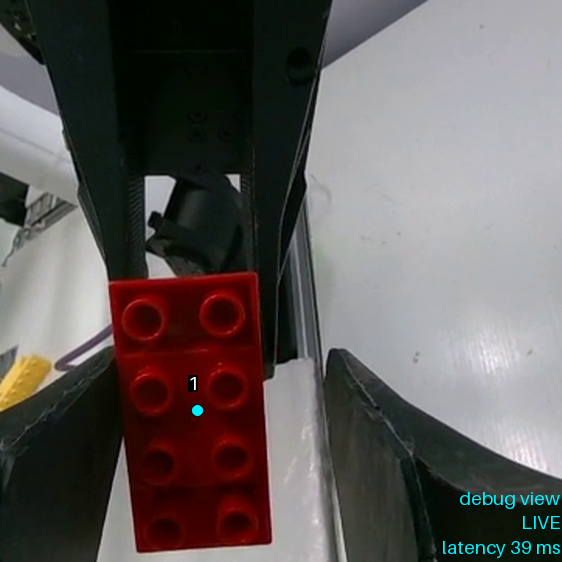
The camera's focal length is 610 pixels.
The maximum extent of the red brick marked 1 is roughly 6 cm.
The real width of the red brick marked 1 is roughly 3 cm.
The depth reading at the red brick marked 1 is 13 cm.
